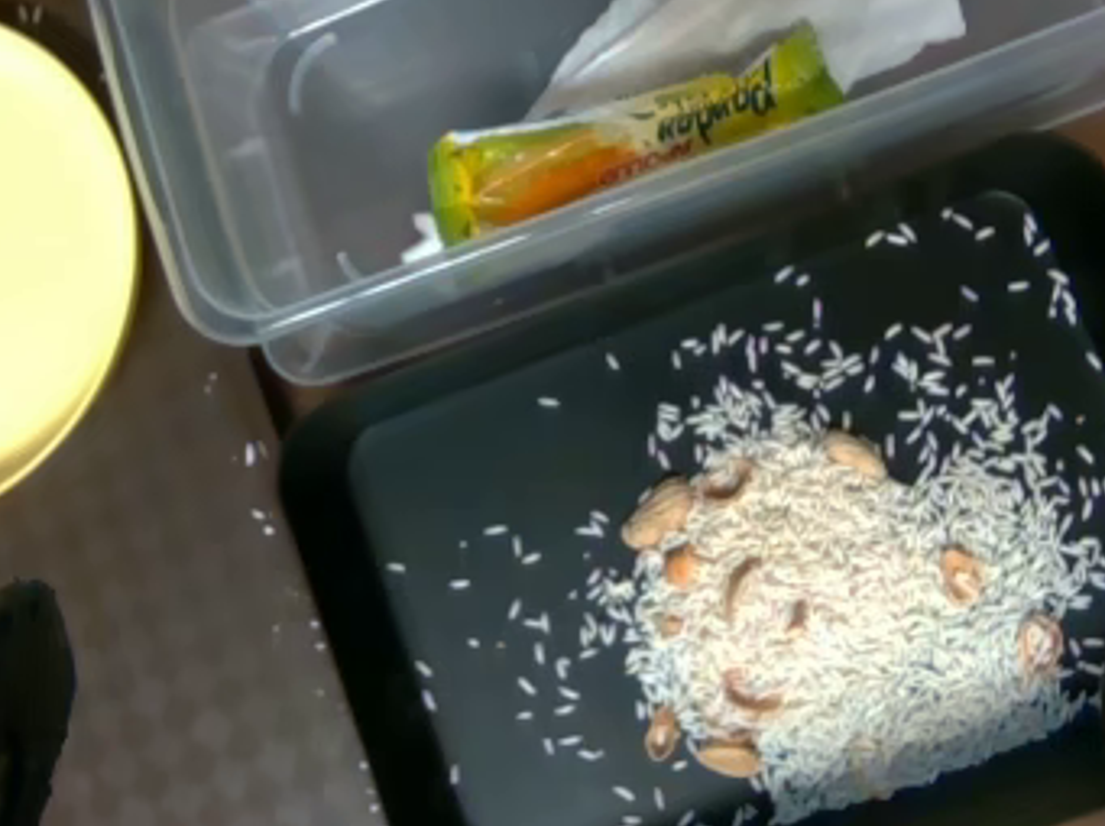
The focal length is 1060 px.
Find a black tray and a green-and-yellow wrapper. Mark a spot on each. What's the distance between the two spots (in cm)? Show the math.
Black tray: pixel (435, 458), depth ≈ 35.6 cm
Green-and-yellow wrapper: pixel (513, 170), depth ≈ 32.9 cm
Difference across the image ≈ 9.8 cm
Depth difference = 35.6 − 32.9 = 2.7 cm
Straight-line distance = √(difference across the image² + depth difference²) = √(9.8² + 2.7²) = 10.2 cm
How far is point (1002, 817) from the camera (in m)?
0.32
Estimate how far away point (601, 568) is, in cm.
34.4
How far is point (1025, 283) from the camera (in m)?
0.34
